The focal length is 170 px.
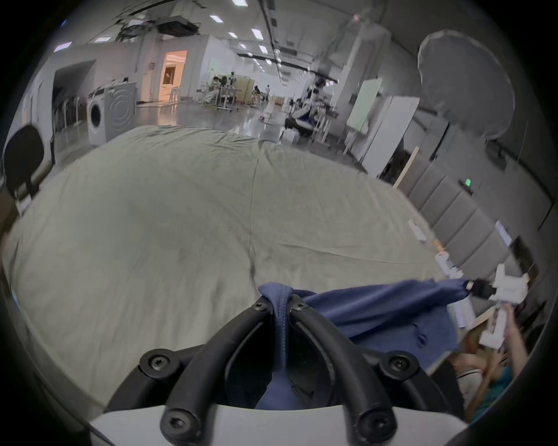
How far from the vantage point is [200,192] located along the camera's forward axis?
1.267ft

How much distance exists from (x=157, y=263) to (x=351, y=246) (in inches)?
17.30

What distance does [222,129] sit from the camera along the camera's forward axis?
2651mm

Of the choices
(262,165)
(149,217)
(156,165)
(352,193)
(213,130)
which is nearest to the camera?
(149,217)

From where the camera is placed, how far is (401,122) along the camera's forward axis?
193.5cm

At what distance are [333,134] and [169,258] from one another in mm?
5998

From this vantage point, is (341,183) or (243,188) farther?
(341,183)

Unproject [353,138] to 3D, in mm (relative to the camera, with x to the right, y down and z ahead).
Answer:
(1894, -2159, 3585)

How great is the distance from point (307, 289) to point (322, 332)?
0.767 feet

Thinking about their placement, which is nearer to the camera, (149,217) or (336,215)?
(149,217)

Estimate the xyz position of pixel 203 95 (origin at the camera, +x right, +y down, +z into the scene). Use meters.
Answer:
(-2.750, -4.664, 4.423)

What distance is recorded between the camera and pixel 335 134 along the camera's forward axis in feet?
15.985

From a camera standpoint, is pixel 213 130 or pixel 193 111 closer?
pixel 213 130

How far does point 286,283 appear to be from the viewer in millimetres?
280

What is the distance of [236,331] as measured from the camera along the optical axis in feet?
0.212

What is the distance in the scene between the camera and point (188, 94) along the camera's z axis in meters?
4.288

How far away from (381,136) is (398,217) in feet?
9.397

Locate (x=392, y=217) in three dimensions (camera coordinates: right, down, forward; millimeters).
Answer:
(520, -27, 647)

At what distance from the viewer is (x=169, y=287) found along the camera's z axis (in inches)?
8.14

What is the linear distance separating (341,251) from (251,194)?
279 mm

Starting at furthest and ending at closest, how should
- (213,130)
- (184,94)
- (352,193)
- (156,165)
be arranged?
(184,94)
(213,130)
(352,193)
(156,165)

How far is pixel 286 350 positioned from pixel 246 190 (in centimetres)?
41.5

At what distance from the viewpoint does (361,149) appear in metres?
3.294
